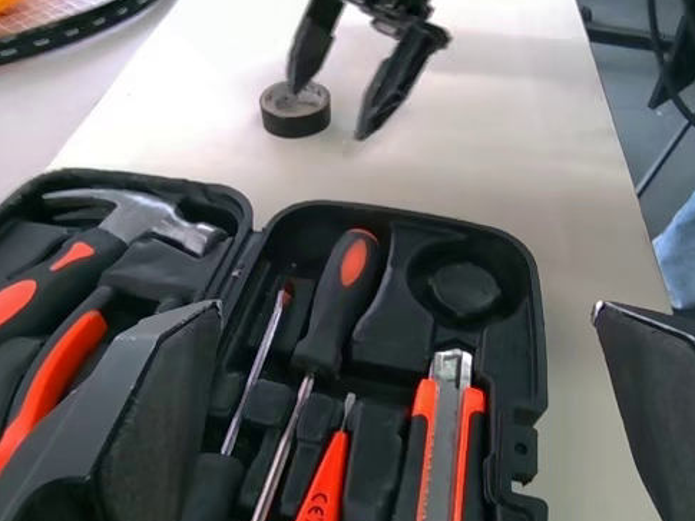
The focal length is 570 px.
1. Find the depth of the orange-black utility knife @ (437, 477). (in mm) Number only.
206
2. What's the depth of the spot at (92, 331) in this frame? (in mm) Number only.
255
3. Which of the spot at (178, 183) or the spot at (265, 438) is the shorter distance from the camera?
spot at (265, 438)
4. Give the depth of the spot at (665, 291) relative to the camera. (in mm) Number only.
299
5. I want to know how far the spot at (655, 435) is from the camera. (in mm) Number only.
80
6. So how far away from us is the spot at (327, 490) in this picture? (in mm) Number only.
203
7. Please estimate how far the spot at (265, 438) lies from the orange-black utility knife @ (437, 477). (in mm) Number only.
68
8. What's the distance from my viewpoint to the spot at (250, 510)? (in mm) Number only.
204
